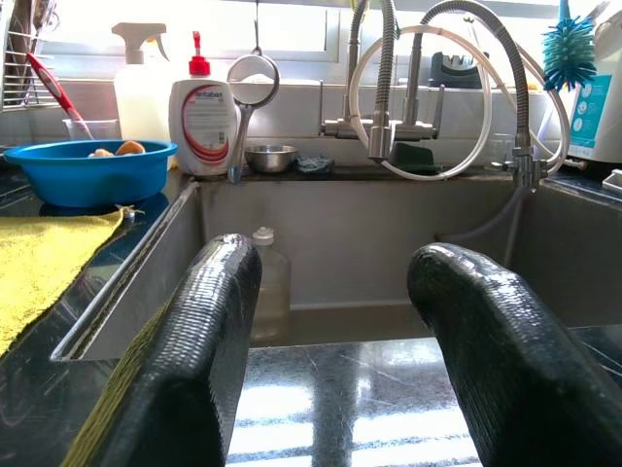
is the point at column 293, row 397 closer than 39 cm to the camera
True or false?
true
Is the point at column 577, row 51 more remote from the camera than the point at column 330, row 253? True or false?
false
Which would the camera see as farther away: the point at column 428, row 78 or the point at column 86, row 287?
the point at column 428, row 78
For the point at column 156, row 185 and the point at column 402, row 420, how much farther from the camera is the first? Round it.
approx. 30 cm
